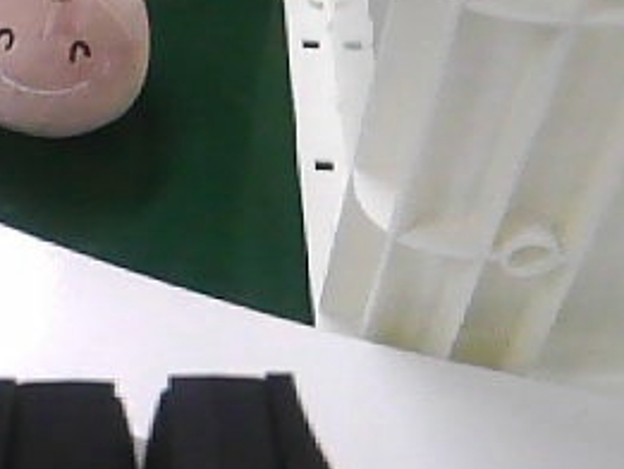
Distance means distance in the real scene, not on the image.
Tell me how far it is between point (x=192, y=58) and point (x=125, y=180). 3.4 inches
Tell me how far it is between point (x=180, y=192) and point (x=41, y=211). 2.3 inches
Tell me how far it is between point (x=589, y=410) and point (x=362, y=398). 2.8 inches
Please verify whether the lens is less than 15 inches from point (x=192, y=58). (Y/N) N
In this image, which is closer: point (x=125, y=180) or point (x=589, y=410)? point (x=589, y=410)
Depth estimate for point (x=500, y=396), please. 15.4 inches
how far away is point (x=41, y=211) from the camera in this shot 18.8 inches
